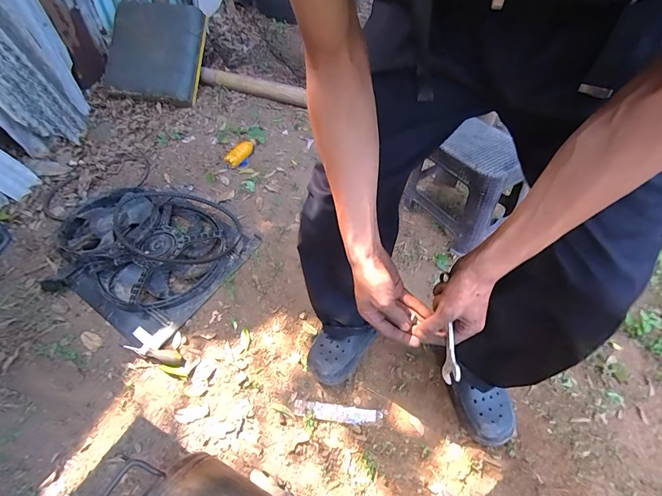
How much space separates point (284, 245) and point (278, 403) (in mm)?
499

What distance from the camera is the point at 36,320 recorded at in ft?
3.252

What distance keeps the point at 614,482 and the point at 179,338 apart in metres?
1.045

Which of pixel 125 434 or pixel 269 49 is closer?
pixel 125 434

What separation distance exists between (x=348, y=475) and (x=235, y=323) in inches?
18.44

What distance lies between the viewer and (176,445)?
0.810 meters

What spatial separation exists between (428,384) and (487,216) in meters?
0.495

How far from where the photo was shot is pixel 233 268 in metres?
1.115

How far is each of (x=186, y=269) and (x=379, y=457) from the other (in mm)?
743

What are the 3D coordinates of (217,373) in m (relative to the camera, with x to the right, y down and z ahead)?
(-0.294, 0.323, 0.917)

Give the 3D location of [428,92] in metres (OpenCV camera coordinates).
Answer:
(0.127, -0.204, 0.464)

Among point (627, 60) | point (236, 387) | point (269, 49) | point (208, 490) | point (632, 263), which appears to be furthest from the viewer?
point (269, 49)

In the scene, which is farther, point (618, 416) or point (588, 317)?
point (618, 416)

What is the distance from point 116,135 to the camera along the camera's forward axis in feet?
5.200

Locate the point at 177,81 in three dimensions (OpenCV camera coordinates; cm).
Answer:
(-72.8, -79.0, 163.2)

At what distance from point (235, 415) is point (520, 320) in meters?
0.661

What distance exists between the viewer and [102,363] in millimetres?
922

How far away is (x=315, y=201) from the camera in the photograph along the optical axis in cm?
56.9

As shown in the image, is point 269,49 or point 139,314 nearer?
point 139,314

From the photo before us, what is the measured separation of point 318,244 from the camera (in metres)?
0.664

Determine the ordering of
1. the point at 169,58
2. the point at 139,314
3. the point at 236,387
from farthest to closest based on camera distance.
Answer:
1. the point at 169,58
2. the point at 139,314
3. the point at 236,387

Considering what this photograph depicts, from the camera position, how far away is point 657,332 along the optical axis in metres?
0.964

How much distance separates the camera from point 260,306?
1042 millimetres
